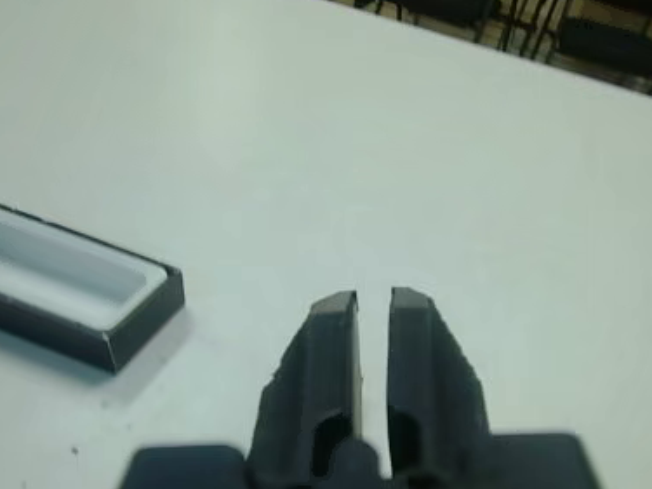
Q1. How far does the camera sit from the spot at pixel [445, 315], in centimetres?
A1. 26

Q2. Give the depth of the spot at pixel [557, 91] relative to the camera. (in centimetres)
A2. 55

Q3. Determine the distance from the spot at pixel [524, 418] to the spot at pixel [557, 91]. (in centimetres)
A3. 44

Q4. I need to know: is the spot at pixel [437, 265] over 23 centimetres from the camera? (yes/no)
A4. yes

